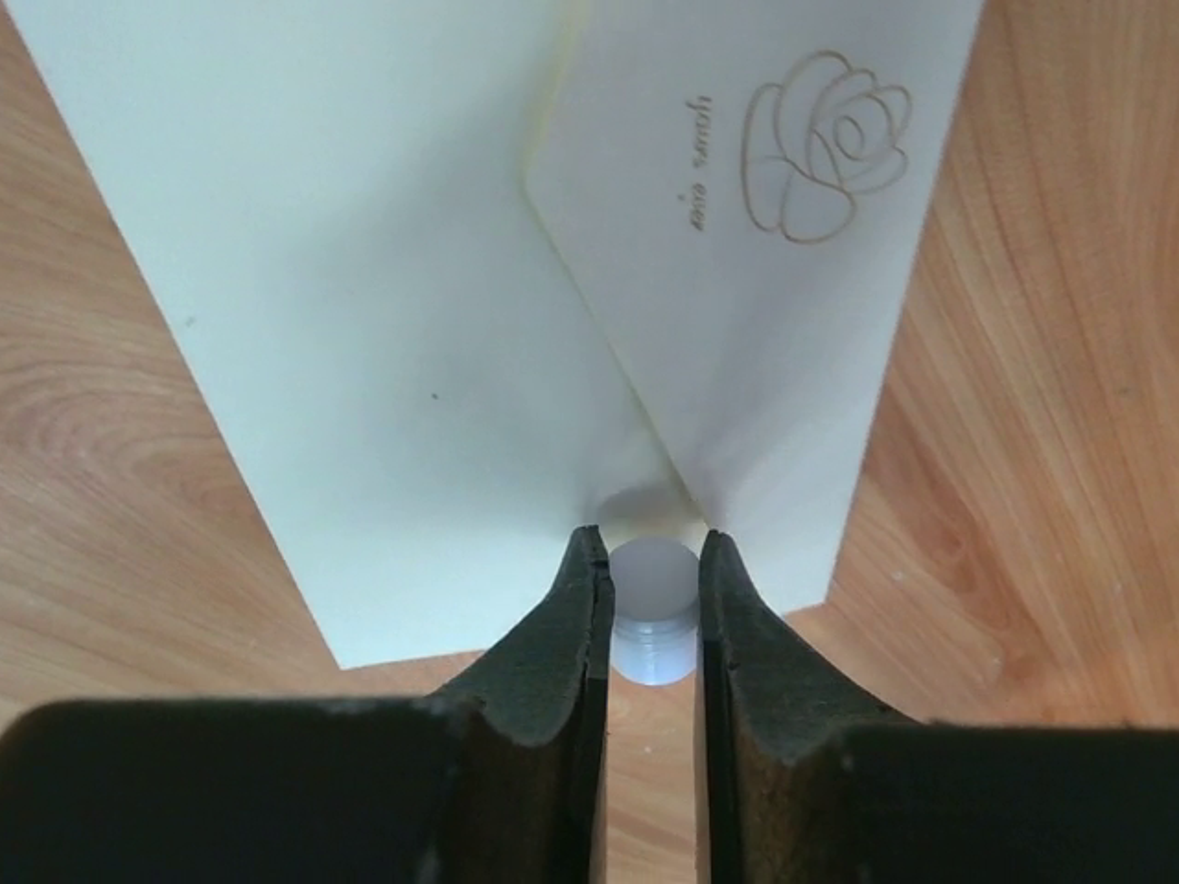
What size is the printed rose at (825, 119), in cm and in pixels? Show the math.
Actual span ≈ 2.6 cm
Opposite edges: (821, 239), (828, 51)
Apparent span = sqrt((828 - 821)^2 + (239 - 51)^2) = 188 px
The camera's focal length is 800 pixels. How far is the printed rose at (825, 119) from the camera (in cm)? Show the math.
Depth = focal length * actual span / apparent span = 800 * 2.6 / 188 = 11.1 cm
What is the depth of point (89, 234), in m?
0.100
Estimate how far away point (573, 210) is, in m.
0.110
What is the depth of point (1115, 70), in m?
0.111
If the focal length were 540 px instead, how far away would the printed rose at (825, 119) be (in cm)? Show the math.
Depth = focal length * actual span / apparent span = 540 * 2.6 / 188 = 7.5 cm
